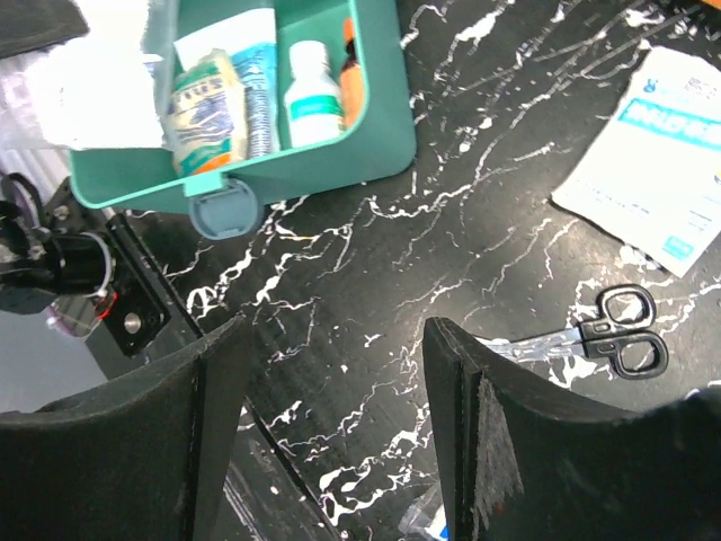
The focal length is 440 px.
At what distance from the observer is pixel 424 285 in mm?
338

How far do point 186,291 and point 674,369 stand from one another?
396mm

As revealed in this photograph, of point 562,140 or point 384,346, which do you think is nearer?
point 562,140

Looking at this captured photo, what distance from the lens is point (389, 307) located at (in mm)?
349

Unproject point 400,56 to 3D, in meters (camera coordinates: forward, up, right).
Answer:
(0.320, 0.158, 0.028)

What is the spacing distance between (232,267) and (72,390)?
0.850 ft

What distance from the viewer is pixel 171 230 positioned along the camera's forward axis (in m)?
0.425

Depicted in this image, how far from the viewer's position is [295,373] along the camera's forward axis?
0.382m

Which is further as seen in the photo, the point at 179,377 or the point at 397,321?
the point at 397,321

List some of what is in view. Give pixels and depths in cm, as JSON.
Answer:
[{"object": "white-blue packet", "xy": [664, 169], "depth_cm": 26.5}, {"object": "kit", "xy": [376, 107], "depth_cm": 23.1}]

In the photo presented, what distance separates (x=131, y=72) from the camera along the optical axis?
20.5 cm

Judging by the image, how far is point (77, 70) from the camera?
0.198 m

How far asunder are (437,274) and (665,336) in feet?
0.502

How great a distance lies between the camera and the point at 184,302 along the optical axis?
1.388 feet

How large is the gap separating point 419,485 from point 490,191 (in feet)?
0.759

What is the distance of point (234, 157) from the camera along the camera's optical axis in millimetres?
322

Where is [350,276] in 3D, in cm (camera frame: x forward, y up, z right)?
(35.9, -0.2, -0.8)

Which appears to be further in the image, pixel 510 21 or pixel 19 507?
pixel 510 21
